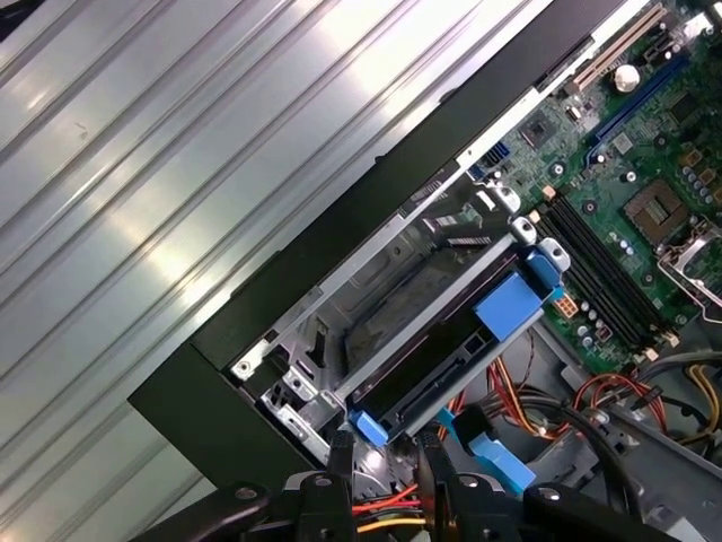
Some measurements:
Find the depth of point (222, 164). Point (222, 164) sits about 34.3 cm away.
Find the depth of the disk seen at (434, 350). The disk seen at (434, 350) sits about 20.3 cm away.
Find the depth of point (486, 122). Point (486, 122) sits about 17.7 cm away.
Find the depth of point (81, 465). Point (81, 465) sits about 35.3 cm away.
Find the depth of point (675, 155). Point (675, 155) sits about 34.1 cm away.
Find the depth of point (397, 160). Point (397, 160) sits about 17.6 cm away.
